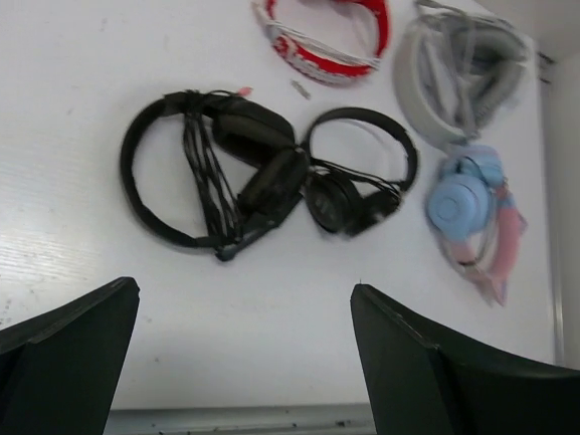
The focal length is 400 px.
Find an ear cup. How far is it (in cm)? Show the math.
Location: (460, 201)
Edges: (439, 183), (482, 228)
Span in pixels = √((482 − 439)² + (228 − 183)²) = 62 px
True span ≈ 8.4 cm
Distance from the camera = focal length × true span / span in pixels = 400 × 8.4 / 62 = 54.2 cm
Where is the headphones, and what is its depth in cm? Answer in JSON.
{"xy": [337, 206], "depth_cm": 42.7}
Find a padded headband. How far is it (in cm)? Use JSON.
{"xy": [369, 116], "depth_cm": 51.1}
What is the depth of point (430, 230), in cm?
58.0
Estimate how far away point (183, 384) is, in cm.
39.1
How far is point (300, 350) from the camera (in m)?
0.456
